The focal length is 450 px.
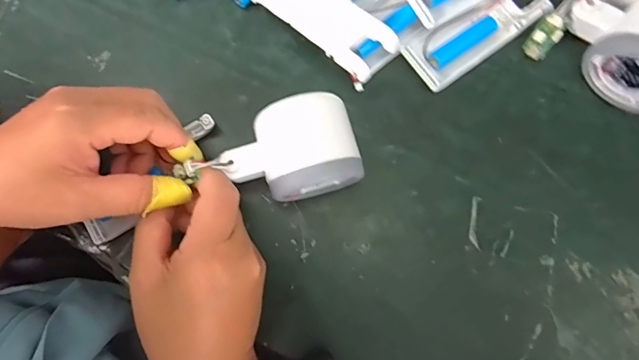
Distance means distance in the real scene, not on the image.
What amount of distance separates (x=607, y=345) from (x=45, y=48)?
430 millimetres

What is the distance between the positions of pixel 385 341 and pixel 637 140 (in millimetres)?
217

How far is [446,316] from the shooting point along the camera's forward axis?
11.87 inches

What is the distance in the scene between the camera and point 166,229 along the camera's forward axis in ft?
0.86

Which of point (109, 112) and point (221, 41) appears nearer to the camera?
point (109, 112)

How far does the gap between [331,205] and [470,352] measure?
126mm

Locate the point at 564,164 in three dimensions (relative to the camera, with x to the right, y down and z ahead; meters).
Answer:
(0.165, -0.011, 0.316)

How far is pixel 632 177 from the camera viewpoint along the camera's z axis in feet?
1.03

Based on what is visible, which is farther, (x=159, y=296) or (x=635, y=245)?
(x=635, y=245)

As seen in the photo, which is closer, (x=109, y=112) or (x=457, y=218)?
(x=109, y=112)

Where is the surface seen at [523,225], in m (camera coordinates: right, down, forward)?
(0.135, 0.029, 0.312)

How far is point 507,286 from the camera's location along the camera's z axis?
306mm

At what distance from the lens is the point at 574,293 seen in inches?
12.05

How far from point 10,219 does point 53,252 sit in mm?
255

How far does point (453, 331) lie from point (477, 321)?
0.054 ft

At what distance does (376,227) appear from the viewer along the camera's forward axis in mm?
306

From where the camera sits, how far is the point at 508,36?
32.3 centimetres

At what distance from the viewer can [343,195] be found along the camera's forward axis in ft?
1.01

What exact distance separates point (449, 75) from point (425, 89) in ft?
0.06

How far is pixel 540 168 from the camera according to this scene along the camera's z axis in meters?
0.32

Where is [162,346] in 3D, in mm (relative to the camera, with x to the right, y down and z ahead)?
(-85, 89, 243)
